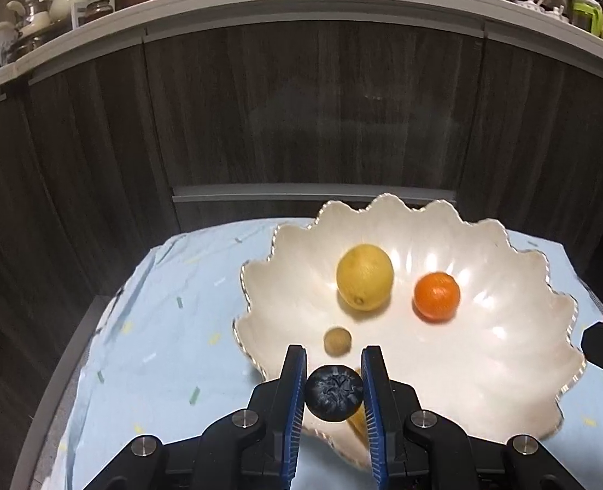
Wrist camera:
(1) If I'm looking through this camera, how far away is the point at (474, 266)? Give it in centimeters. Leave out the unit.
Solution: 31.7
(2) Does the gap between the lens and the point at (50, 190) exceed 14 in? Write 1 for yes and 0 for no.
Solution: 1
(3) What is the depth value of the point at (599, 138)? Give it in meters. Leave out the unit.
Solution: 0.464
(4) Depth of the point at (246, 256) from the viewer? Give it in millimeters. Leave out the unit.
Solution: 386
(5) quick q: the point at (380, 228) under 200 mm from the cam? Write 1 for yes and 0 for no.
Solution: 0
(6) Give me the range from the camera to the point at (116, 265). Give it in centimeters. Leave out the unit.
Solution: 81.9
